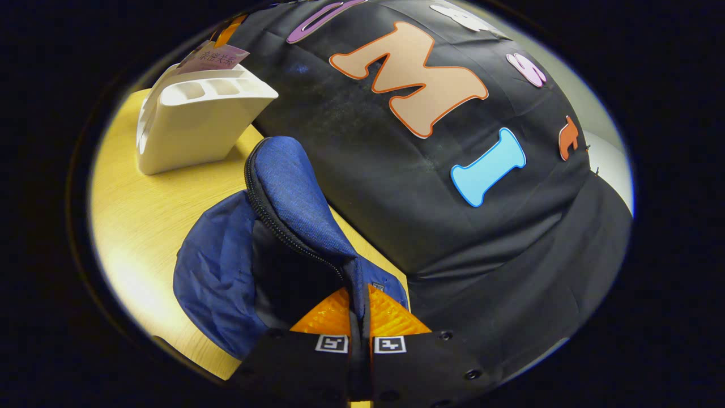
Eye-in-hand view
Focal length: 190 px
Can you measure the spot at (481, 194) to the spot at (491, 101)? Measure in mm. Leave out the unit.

325

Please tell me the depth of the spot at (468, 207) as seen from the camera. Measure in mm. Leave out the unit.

478

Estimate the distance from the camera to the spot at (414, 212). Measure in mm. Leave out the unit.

498

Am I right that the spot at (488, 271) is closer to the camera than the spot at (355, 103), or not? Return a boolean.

False

